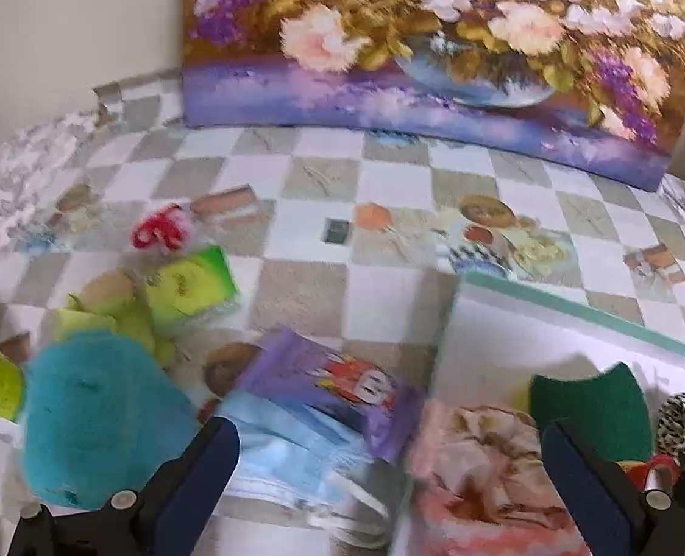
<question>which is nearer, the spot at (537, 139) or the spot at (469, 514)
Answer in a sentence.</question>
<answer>The spot at (469, 514) is the nearer one.</answer>
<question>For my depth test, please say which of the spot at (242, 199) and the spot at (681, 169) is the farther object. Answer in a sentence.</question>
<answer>My answer is the spot at (681, 169).</answer>
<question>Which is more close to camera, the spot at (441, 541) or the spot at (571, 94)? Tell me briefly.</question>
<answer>The spot at (441, 541), it seems.</answer>
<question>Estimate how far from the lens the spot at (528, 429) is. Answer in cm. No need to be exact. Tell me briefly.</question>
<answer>Maybe 17cm.</answer>
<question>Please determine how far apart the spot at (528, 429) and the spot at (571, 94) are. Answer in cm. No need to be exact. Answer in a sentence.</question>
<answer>I get 35cm.</answer>
